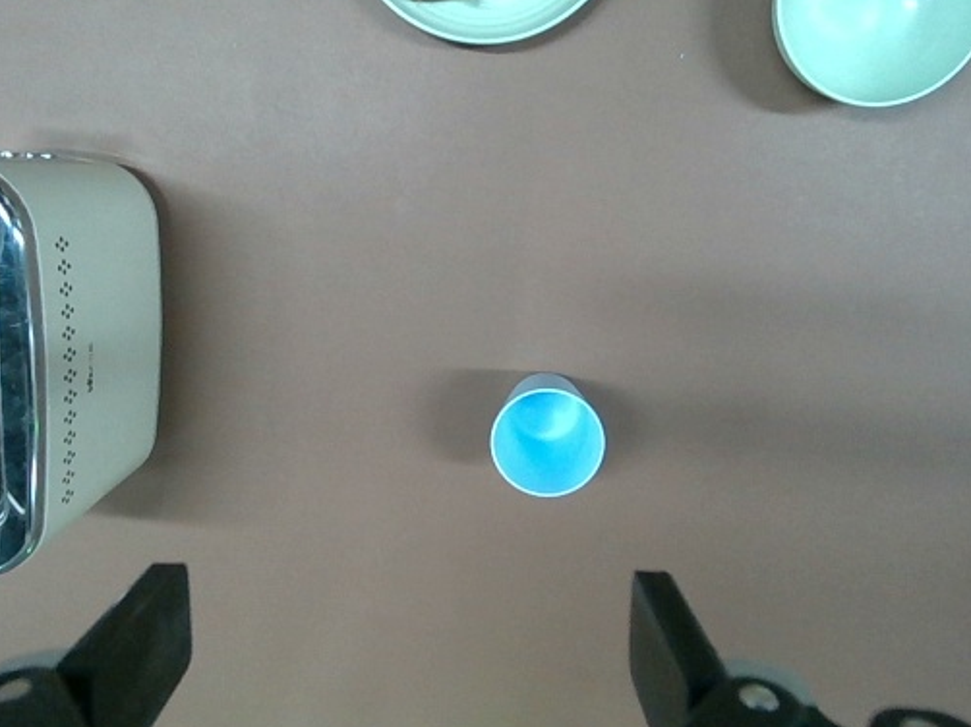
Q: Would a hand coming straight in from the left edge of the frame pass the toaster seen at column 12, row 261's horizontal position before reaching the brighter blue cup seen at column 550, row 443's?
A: yes
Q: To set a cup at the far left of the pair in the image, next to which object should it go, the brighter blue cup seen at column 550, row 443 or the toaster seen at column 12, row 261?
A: the toaster
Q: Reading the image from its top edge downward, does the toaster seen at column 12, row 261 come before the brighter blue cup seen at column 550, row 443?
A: yes
